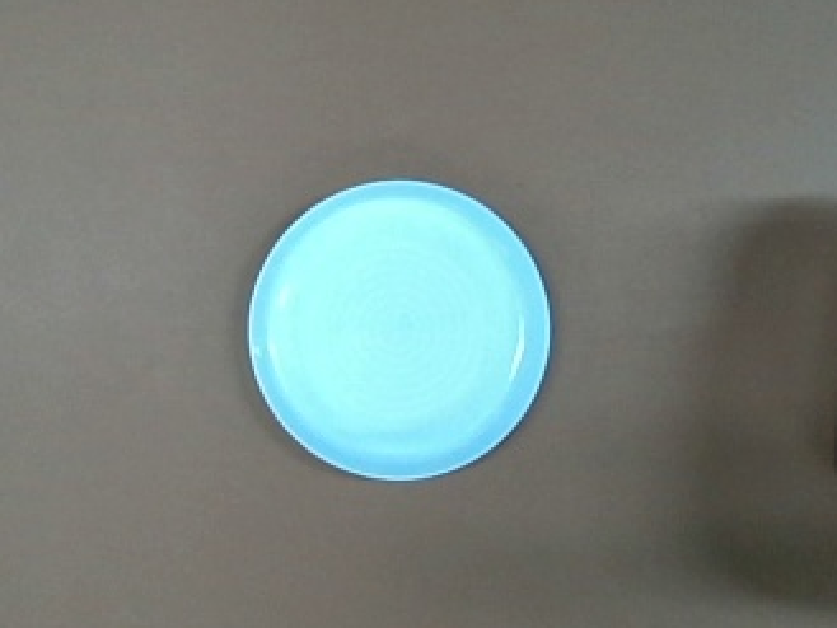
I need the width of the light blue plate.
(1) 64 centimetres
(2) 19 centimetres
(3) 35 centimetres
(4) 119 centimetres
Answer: (2)
